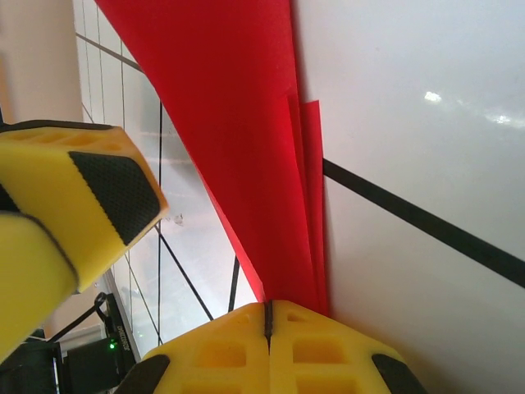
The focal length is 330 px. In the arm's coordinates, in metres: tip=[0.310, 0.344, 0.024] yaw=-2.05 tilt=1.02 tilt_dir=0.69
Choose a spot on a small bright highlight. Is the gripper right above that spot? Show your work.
Small bright highlight: at (431, 96)
Spot straight below the gripper: (300, 309)
Error right in the picture ≈ 0.040 m
Error up in the picture ≈ 0.057 m
Picture right, in the arm's axes = (cos(yaw), sin(yaw)) = (cos(-2.05), sin(-2.05)) = (-0.461, -0.887)
Picture up, in the arm's axes = (-sin(yaw), cos(yaw)) = (0.887, -0.461)
Move = error right * picture right + error up * picture up = 0.040 * (-0.461, -0.887) + 0.057 * (0.887, -0.461) = (0.032, -0.062) m
Target = tip + move = (0.310, 0.344) + (0.032, -0.062) = (0.342, 0.282) m
Distance to move = sqrt(0.032^2 + (-0.062)^2) = 0.070 m
Lined up (within 0.02 m)? 0.070 >= 0.02, so no
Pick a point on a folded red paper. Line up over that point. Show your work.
Folded red paper: at (246, 148)
Spot straight below the gripper: (300, 309)
Error right in the picture ≈ -0.010 m
Error up in the picture ≈ 0.050 m
Picture right, in the arm's axes = (cos(yaw), sin(yaw)) = (cos(-2.05), sin(-2.05)) = (-0.461, -0.887)
Picture up, in the arm's axes = (-sin(yaw), cos(yaw)) = (0.887, -0.461)
Move = error right * picture right + error up * picture up = -0.010 * (-0.461, -0.887) + 0.050 * (0.887, -0.461) = (0.049, -0.014) m
Target = tip + move = (0.310, 0.344) + (0.049, -0.014) = (0.359, 0.330) m
Distance to move = sqrt(0.049^2 + (-0.014)^2) = 0.051 m
Lined up before the move (within 0.02 m)? 0.051 >= 0.02, so no
